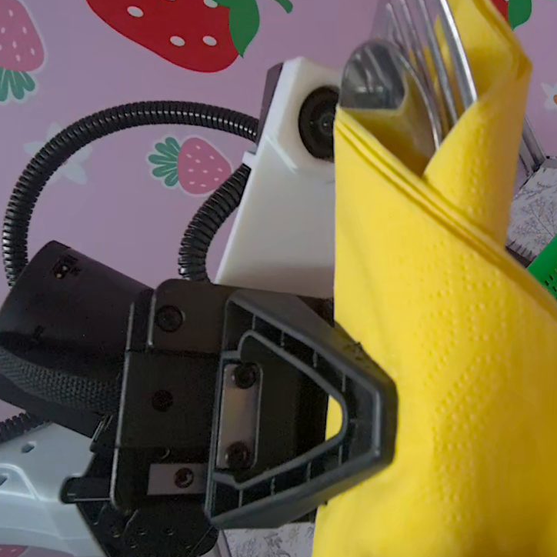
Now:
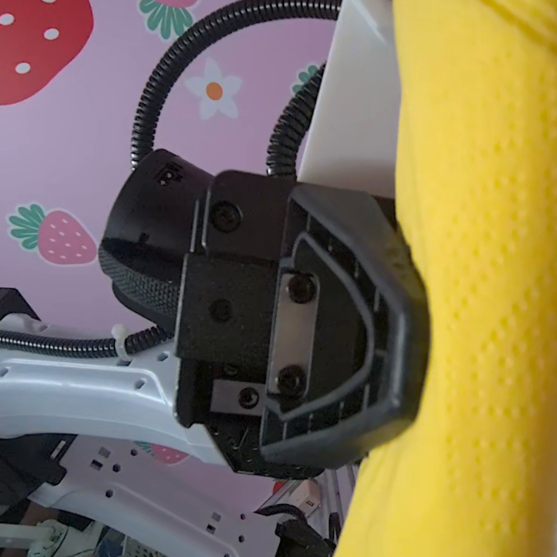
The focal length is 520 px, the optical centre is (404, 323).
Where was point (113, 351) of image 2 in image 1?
out of view
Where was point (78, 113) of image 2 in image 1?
out of view
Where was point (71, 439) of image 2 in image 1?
out of view
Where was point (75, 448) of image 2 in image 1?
out of view
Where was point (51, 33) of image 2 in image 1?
out of view
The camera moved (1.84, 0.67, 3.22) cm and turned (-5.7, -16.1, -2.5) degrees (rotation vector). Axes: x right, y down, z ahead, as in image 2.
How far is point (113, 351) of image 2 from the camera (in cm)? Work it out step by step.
Match in image 1: out of view, so can't triangulate
Depth ≈ 28.9 cm
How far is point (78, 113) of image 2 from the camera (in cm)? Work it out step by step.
Match in image 1: out of view, so can't triangulate
Depth ≈ 58.6 cm
